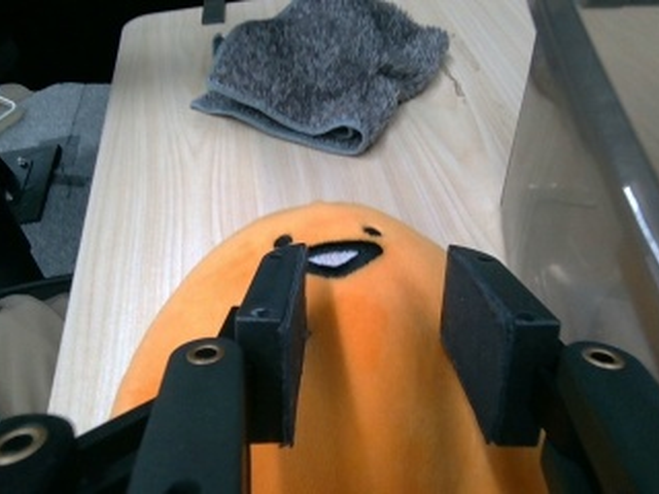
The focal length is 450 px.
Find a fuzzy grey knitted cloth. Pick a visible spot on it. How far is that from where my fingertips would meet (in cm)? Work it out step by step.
Where the fingertips would meet: pixel (366, 273), depth ≈ 11.2 cm
Fuzzy grey knitted cloth: pixel (318, 71), depth ≈ 29.9 cm
Forward = object depth − fingertip depth = 29.9 − 11.2 = 18.7 cm
Right of the fingertips ≈ -1.8 cm
Down from the fingertips ≈ -12.4 cm
Distance = √(forward² + right² + down²) = √(18.7² + (-1.8)² + (-12.4)²) = 22.5 cm
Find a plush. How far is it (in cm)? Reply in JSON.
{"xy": [388, 431], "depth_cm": 7.7}
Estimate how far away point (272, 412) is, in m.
0.070
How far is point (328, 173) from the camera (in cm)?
28.7
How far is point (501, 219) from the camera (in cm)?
25.6
